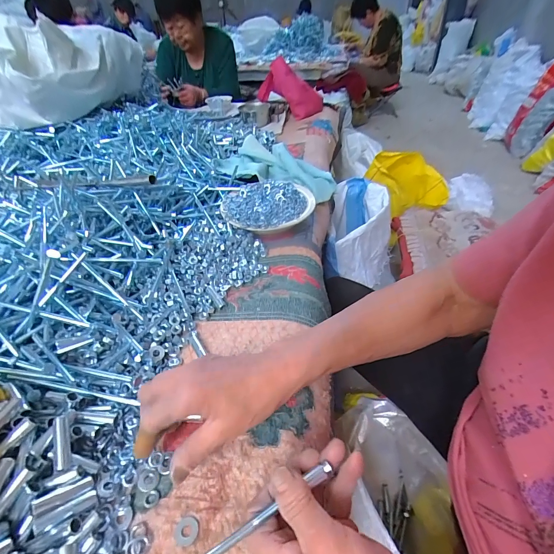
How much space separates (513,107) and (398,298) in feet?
6.605

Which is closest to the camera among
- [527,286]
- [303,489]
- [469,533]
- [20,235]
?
[303,489]

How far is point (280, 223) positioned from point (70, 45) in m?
0.633

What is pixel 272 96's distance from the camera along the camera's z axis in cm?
118.6

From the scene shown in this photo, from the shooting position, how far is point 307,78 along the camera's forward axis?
2.174 metres

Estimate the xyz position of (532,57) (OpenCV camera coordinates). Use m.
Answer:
(1.378, -1.184, 1.685)

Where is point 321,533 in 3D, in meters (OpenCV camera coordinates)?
(0.028, 0.159, 0.193)

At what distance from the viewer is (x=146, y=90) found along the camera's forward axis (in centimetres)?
94.0

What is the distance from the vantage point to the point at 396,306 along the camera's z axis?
32.4 centimetres

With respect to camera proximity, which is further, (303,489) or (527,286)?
(527,286)

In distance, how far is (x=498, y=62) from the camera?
1.911 m

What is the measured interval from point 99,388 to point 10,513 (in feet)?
0.368

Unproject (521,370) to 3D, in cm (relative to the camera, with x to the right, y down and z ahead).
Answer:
(19.1, 7.3, 24.4)

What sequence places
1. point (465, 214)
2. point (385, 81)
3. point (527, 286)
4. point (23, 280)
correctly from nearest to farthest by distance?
point (527, 286)
point (23, 280)
point (465, 214)
point (385, 81)

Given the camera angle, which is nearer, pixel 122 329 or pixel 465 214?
pixel 122 329

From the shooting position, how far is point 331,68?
2003mm

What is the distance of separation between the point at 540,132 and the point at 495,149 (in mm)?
221

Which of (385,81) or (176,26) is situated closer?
(176,26)

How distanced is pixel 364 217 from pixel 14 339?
823 millimetres

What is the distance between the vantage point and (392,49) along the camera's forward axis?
2.153m

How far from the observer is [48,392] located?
317 mm

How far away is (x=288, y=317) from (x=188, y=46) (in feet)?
4.358

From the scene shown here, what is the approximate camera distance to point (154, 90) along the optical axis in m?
1.012
